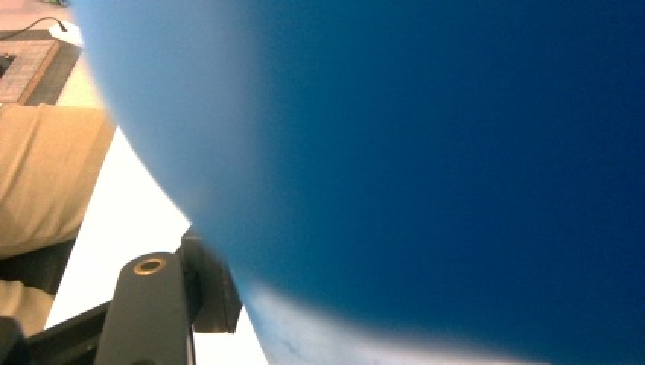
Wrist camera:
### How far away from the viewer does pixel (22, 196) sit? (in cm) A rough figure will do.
34 cm

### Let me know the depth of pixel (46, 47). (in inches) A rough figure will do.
49 in

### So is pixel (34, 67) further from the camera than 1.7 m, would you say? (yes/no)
no

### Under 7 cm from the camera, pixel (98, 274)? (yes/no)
no

